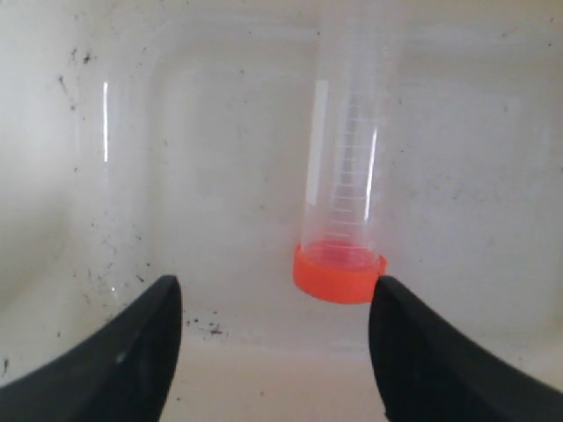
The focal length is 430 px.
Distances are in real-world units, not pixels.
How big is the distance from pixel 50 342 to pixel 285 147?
11.1 centimetres

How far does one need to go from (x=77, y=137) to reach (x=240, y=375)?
0.390 feet

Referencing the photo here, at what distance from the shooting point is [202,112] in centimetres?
17.0

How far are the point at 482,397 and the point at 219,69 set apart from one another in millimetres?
138

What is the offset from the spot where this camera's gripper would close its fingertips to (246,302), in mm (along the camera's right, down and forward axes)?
(-14, 16, 69)

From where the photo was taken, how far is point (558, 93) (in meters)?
0.161

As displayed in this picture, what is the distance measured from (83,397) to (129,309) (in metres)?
0.032

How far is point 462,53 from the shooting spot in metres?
0.160

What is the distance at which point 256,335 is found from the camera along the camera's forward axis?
7.60 inches

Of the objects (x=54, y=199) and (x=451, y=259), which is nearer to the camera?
(x=54, y=199)

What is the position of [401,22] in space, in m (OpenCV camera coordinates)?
(0.044, -0.062, 0.158)

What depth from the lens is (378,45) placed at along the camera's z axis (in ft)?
0.528

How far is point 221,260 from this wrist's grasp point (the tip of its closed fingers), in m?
0.070

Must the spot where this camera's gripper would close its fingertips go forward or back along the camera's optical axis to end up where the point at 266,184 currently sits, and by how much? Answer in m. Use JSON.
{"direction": "forward", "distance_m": 0.056}

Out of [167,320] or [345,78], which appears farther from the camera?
[345,78]

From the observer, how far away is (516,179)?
0.170 meters

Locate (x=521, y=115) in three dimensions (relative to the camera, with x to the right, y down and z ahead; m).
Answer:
(0.091, -0.029, 0.164)

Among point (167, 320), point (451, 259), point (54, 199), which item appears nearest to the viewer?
point (167, 320)

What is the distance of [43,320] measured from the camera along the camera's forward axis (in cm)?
15.2

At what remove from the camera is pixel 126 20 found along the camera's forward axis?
158 millimetres

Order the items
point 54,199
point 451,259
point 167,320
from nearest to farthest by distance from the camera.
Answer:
point 167,320, point 54,199, point 451,259

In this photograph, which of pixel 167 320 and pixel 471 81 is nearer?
pixel 167 320

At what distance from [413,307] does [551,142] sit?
0.356ft

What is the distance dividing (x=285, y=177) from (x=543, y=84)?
10.1 centimetres

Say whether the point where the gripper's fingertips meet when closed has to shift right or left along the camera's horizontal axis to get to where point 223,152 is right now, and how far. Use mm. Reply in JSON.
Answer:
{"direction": "left", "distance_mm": 22}

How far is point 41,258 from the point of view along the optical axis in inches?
5.92

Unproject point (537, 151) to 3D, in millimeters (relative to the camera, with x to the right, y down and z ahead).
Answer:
(98, -16, 167)
